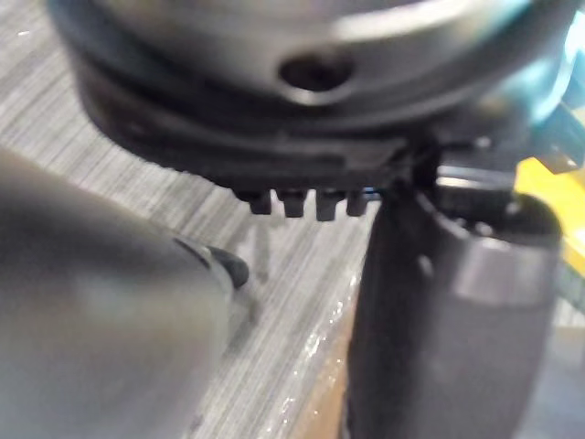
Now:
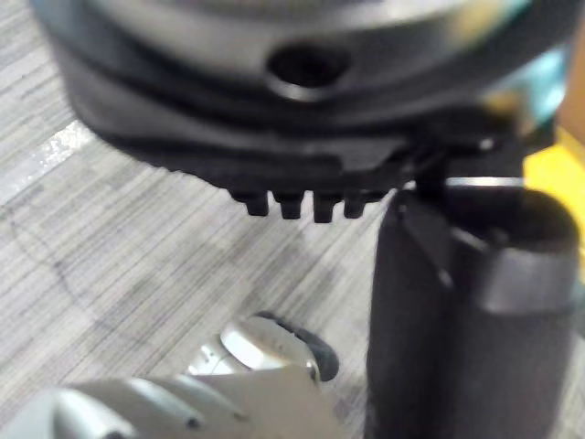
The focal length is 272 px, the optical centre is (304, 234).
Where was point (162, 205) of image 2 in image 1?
[17, 136]
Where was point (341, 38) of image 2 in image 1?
moved
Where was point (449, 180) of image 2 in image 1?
moved
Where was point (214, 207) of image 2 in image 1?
[80, 130]
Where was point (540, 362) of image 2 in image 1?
moved
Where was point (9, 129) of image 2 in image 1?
out of view
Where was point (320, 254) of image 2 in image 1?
hidden
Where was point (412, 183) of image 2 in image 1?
on the gripper
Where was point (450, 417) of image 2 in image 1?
on the gripper
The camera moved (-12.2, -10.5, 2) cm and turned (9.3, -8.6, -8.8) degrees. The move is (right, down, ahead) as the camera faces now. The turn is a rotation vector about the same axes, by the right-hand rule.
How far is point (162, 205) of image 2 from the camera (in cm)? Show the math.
In image 1: (17, 136)
Lens distortion: too large to triangulate
Depth ~ 56.7 cm
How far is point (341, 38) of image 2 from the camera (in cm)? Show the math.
In image 1: it moved, so can't triangulate
Depth ~ 3.8 cm
